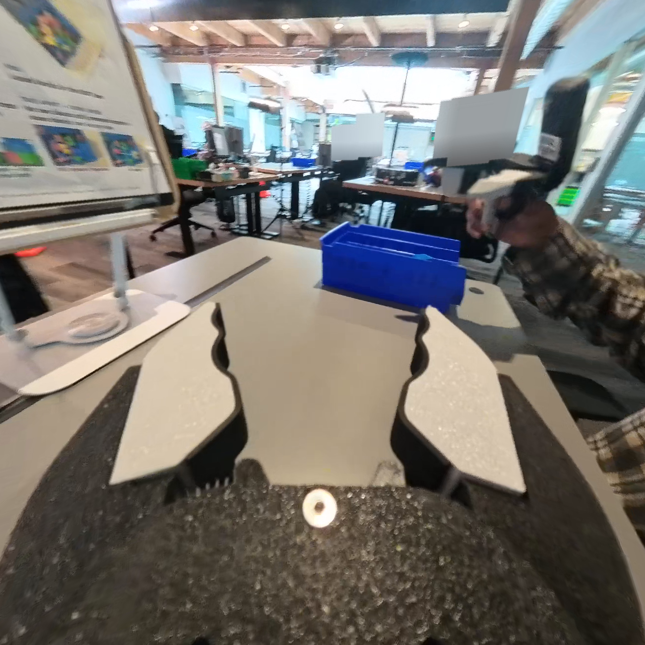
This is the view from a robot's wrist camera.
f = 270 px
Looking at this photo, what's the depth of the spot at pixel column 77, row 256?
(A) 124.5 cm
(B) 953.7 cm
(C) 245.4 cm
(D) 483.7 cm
(C) 245.4 cm
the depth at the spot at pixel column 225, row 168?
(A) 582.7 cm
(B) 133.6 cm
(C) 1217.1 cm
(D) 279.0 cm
(D) 279.0 cm
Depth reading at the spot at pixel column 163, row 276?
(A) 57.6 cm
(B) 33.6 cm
(A) 57.6 cm
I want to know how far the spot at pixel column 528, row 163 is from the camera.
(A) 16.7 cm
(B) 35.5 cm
(B) 35.5 cm
